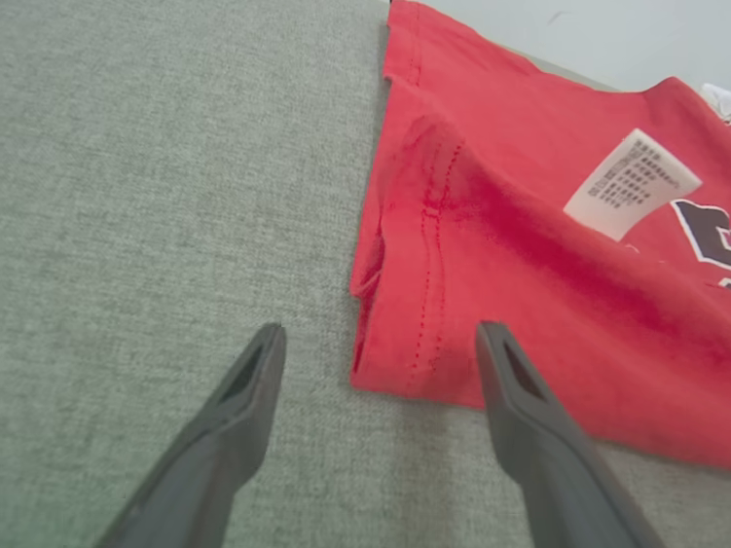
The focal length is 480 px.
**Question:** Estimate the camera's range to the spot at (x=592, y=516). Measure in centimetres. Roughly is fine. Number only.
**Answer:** 6

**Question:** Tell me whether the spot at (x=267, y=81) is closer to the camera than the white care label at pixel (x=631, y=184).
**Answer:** no

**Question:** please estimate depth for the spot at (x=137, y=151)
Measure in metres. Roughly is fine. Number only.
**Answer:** 0.14

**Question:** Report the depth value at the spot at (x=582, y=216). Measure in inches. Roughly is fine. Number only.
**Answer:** 6

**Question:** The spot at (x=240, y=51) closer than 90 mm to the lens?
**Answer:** no

